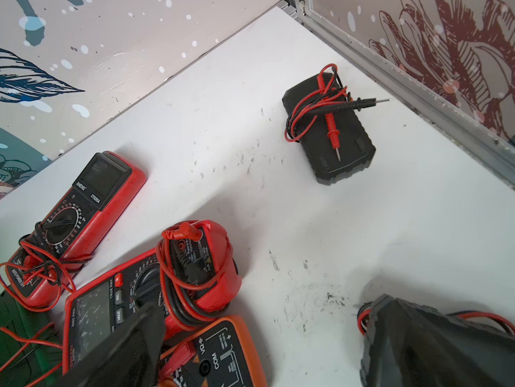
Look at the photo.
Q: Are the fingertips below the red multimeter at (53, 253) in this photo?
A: Yes.
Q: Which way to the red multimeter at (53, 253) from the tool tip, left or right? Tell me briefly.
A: Pretty sure it's left.
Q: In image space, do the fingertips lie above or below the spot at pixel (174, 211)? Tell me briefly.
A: In the photo, the fingertips are below the spot at pixel (174, 211).
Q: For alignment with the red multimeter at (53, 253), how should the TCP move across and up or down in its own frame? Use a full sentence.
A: Move the gripper 26.7 cm to the left and 11.3 cm down.
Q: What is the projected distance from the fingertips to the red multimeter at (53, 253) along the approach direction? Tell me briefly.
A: 15.2 cm ahead.
